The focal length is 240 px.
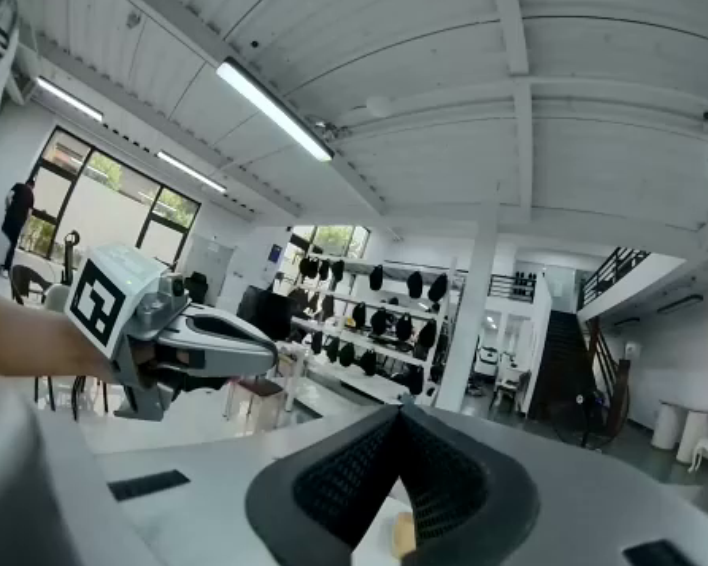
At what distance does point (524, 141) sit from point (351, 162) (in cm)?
194.4

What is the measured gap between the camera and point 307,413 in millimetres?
2697

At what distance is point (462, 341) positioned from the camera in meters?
2.302

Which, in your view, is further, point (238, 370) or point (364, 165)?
point (364, 165)

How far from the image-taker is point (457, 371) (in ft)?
7.326

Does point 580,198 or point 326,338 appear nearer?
point 580,198

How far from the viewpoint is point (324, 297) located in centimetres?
290.9

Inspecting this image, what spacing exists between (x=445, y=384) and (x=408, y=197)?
2.407m

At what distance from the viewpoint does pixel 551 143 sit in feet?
4.469

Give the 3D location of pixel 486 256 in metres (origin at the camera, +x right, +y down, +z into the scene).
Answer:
(1.471, -0.316, 2.420)

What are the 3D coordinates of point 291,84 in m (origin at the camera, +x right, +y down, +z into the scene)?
(-0.629, -1.770, 1.843)

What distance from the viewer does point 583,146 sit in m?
1.201

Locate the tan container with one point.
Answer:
(402, 533)

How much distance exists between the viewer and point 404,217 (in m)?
3.312

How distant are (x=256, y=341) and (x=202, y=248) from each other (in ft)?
20.469

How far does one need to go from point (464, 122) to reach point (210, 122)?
10.084ft

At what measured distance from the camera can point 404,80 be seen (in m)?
1.467
